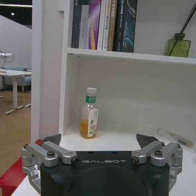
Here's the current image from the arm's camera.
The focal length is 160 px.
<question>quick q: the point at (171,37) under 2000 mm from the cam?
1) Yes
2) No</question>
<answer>1</answer>
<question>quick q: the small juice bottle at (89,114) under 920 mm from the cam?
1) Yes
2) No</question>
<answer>1</answer>
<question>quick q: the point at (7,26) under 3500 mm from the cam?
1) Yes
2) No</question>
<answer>2</answer>
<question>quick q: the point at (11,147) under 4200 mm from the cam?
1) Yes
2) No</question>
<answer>1</answer>
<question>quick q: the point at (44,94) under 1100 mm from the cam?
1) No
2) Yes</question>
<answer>2</answer>
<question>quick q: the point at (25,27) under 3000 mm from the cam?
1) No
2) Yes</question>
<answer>1</answer>
